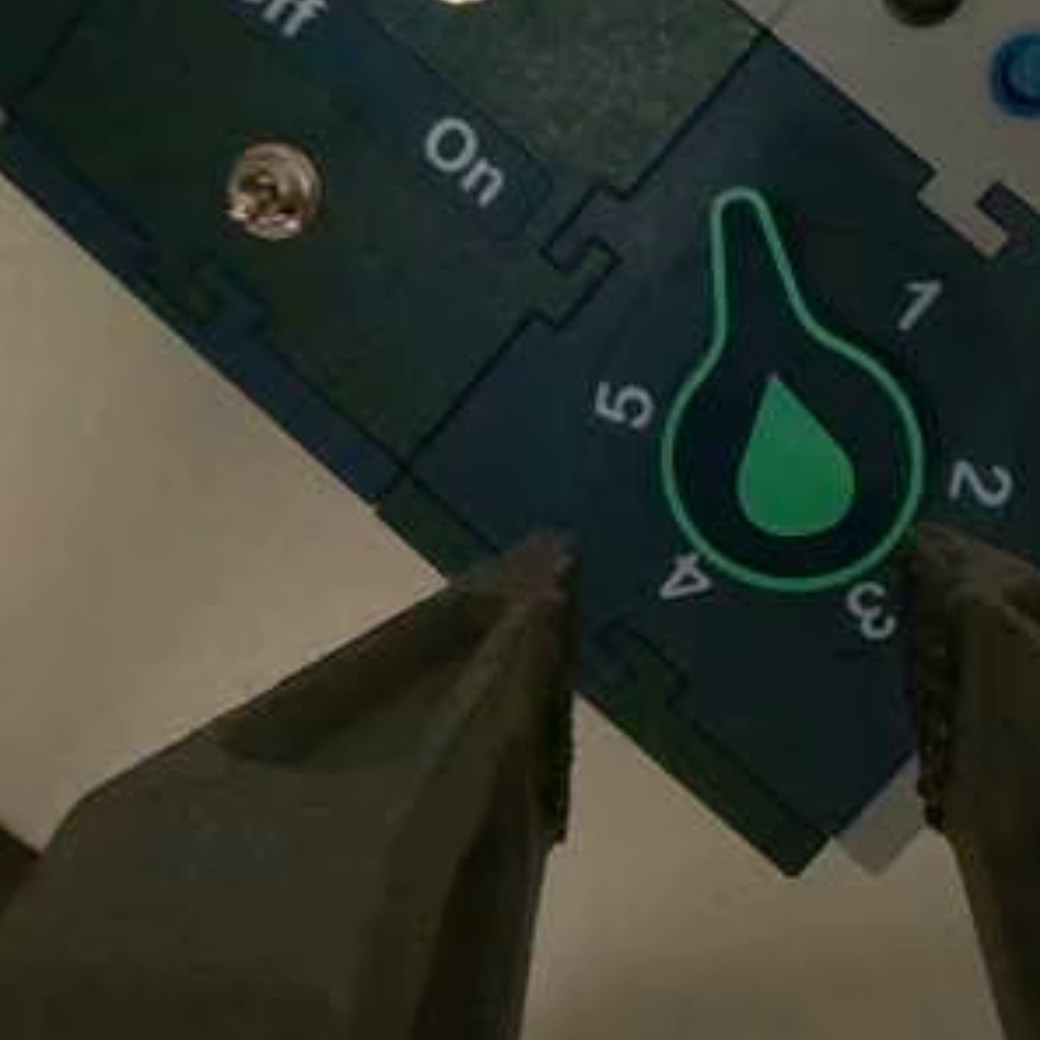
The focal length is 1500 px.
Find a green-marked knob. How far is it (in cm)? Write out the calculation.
Pixel: (796, 449)
Endpoints: (667, 476), (848, 344)
Apparent span = sqrt((848 - 667)^2 + (476 - 344)^2) = 224 px
Actual span: about 3.5 cm
Depth = focal length * actual span / apparent span = 1500 * 3.5 / 224 = 23.4 cm
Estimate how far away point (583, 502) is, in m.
0.261
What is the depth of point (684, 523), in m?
0.238
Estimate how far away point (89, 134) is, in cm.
27.3
